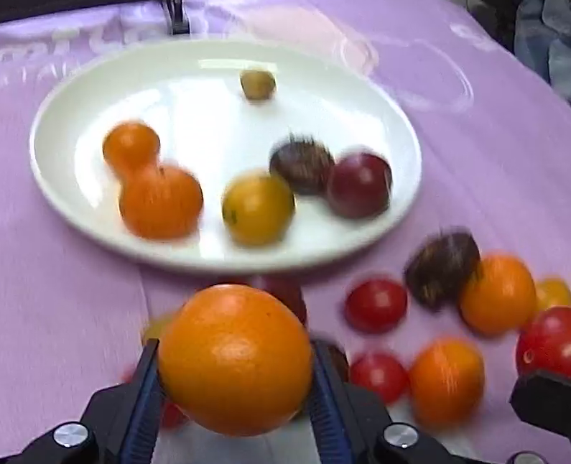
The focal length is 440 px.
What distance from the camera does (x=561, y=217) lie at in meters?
0.312

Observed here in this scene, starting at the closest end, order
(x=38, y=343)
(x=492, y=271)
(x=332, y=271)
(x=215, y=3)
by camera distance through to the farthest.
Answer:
(x=38, y=343) → (x=492, y=271) → (x=332, y=271) → (x=215, y=3)

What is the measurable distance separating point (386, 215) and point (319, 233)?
0.135 feet

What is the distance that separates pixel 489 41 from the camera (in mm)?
531

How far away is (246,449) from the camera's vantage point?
0.572ft

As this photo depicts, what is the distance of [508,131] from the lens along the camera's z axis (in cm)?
37.9

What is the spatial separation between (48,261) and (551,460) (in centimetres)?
29.9

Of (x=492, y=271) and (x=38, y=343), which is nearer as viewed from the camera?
(x=38, y=343)

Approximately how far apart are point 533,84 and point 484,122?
0.573 ft

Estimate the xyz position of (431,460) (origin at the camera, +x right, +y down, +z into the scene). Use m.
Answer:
(0.028, 0.042, 0.072)

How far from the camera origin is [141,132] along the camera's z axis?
0.249 meters

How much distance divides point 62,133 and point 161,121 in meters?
0.074

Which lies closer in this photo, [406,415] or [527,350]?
[527,350]

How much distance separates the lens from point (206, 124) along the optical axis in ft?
1.032

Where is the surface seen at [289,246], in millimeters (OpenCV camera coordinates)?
(2, 8, 242)

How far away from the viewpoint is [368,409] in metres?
0.091

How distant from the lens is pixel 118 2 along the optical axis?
40.7 centimetres

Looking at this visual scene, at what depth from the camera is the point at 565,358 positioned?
0.342 feet

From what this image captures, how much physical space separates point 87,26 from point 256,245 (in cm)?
35.7

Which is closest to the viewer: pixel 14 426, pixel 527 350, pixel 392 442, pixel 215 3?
pixel 392 442

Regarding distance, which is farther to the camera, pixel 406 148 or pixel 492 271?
pixel 406 148

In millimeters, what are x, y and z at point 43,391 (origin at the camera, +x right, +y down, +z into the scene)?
(-110, 74, 172)
